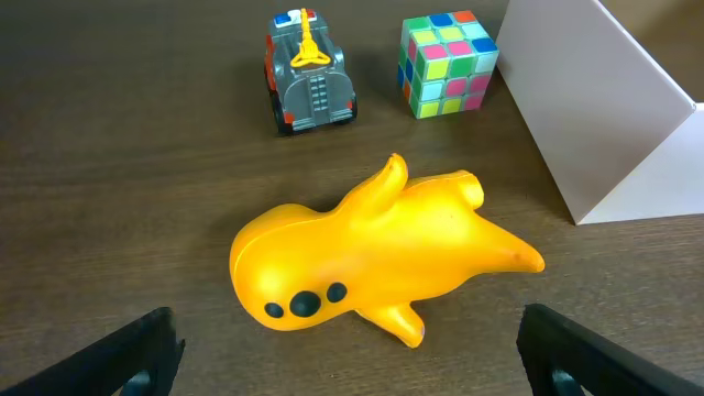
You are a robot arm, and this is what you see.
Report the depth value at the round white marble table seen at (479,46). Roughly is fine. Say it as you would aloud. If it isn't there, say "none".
none
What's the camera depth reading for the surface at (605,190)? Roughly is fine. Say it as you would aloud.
Twenty-one centimetres.
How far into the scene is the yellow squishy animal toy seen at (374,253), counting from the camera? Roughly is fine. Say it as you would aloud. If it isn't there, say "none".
Sixteen centimetres.
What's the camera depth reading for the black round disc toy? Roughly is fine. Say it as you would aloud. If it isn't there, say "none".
none
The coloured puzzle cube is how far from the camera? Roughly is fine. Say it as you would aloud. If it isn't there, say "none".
Twenty-five centimetres.
